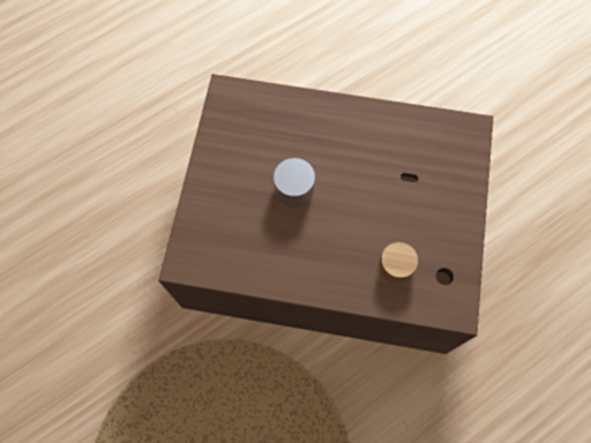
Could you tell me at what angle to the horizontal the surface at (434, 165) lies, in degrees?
about 0°

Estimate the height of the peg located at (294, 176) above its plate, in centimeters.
about 1.6 centimetres

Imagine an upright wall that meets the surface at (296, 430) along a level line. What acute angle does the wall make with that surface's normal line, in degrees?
about 0°

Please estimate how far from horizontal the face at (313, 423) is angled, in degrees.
about 25°

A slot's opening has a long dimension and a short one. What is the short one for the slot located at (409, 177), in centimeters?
about 0.5 centimetres

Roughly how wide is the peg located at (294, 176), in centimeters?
about 2.1 centimetres

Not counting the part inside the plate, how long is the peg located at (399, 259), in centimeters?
about 1.2 centimetres

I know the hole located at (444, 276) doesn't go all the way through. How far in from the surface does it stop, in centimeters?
about 0.8 centimetres

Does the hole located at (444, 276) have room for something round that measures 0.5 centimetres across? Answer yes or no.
yes

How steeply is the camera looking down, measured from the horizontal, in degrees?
about 70°

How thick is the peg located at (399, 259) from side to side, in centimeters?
about 1.8 centimetres

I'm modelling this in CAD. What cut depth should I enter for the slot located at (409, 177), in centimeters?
about 0.5 centimetres

